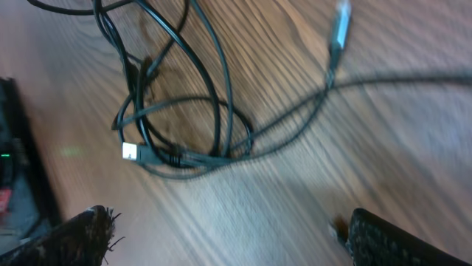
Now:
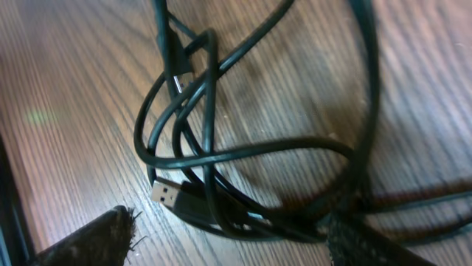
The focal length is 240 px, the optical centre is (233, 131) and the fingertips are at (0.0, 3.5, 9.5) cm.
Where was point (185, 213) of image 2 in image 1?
[146, 163]
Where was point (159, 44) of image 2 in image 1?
[124, 72]
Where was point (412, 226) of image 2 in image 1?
[277, 139]
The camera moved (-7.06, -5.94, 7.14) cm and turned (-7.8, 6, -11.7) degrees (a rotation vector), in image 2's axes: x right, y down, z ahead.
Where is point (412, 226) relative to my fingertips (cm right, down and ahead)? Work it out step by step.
Match in image 1: (277, 139)
Lens distortion: small
With the camera's turn undone = (277, 139) rotated by (7.8, -6, 11.7) degrees = (252, 113)
Parallax in x = 252 - 412 = -160 px
Pixels from centre = 252 - 233 = 19 px
Depth = (focal length · move right - pixels from centre · move ahead) / parallax = (240 · (-7.06) - 19 · 7.14) / (-160) = (-1694.4 - 135.66) / (-160) = -1830.06 / (-160) = 11.4 cm
Right of the camera = (x - centre x) · depth / focal length = (412 - 233) · 11.4 / 240 = 8.5 cm
Down from the camera = (y - centre y) · depth / focal length = (226 - 131) · 11.4 / 240 = 4.5 cm
From the fingertips = (right, down, depth) - fingertips = (8.5, 4.5, 11.4) - (0.0, 3.5, 9.5) = (8.5, 1.0, 1.9) cm
Is that point where the fingertips would close? no
